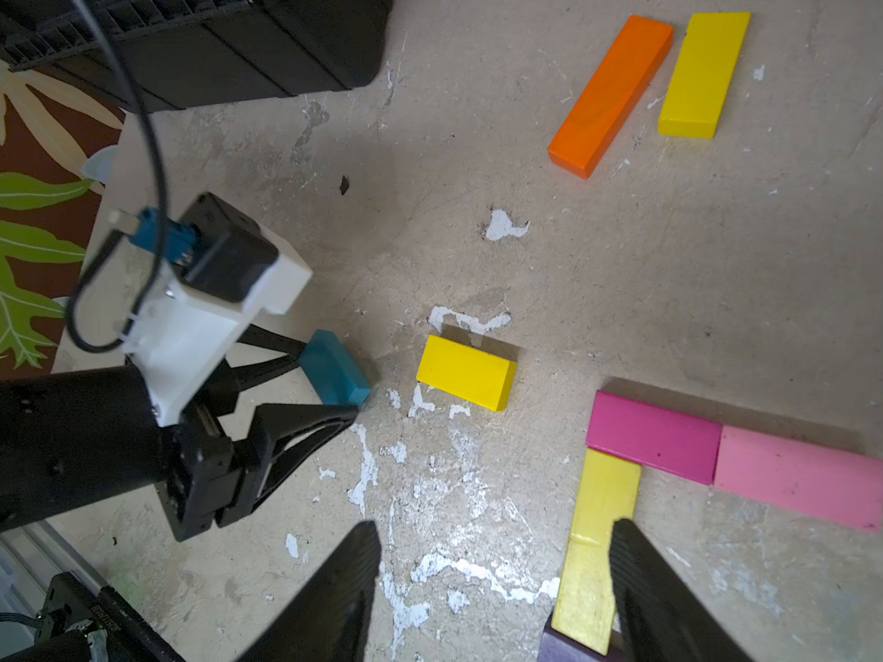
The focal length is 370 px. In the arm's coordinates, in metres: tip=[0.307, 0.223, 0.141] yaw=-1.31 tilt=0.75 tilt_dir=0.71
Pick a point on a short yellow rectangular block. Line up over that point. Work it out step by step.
Short yellow rectangular block: at (468, 373)
Spot straight below the gripper: (578, 468)
Offset right in the picture ≈ -0.062 m
Offset up in the picture ≈ 0.051 m
Picture right, in the arm's axes = (cos(yaw), sin(yaw)) = (cos(-1.31), sin(-1.31)) = (0.258, -0.966)
Picture up, in the arm's axes = (-sin(yaw), cos(yaw)) = (0.966, 0.258)
Move = offset right × picture right + offset up × picture up = -0.062 × (0.258, -0.966) + 0.051 × (0.966, 0.258) = (0.033, 0.073) m
New position = tip + move = (0.307, 0.223) + (0.033, 0.073) = (0.340, 0.296) m
Distance to move = √(0.033² + 0.073²) = 0.080 m
Already lined up (within 0.02 m)? 0.080 ≥ 0.02, so no
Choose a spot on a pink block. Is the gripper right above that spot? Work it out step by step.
Pink block: at (829, 484)
Spot straight below the gripper: (578, 468)
Offset right in the picture ≈ 0.110 m
Offset up in the picture ≈ 0.003 m
Picture right, in the arm's axes = (cos(yaw), sin(yaw)) = (cos(-1.31), sin(-1.31)) = (0.258, -0.966)
Picture up, in the arm's axes = (-sin(yaw), cos(yaw)) = (0.966, 0.258)
Move = offset right × picture right + offset up × picture up = 0.110 × (0.258, -0.966) + 0.003 × (0.966, 0.258) = (0.031, -0.105) m
New position = tip + move = (0.307, 0.223) + (0.031, -0.105) = (0.338, 0.118) m
Distance to move = √(0.031² + (-0.105)²) = 0.109 m
Lined up (within 0.02 m)? 0.109 ≥ 0.02, so no
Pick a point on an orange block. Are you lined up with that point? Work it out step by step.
Orange block: at (638, 51)
Spot straight below the gripper: (578, 468)
Offset right in the picture ≈ 0.048 m
Offset up in the picture ≈ 0.227 m
Picture right, in the arm's axes = (cos(yaw), sin(yaw)) = (cos(-1.31), sin(-1.31)) = (0.258, -0.966)
Picture up, in the arm's axes = (-sin(yaw), cos(yaw)) = (0.966, 0.258)
Move = offset right × picture right + offset up × picture up = 0.048 × (0.258, -0.966) + 0.227 × (0.966, 0.258) = (0.232, 0.012) m
New position = tip + move = (0.307, 0.223) + (0.232, 0.012) = (0.539, 0.235) m
Distance to move = √(0.232² + 0.012²) = 0.232 m
Lined up (within 0.02 m)? 0.232 ≥ 0.02, so no
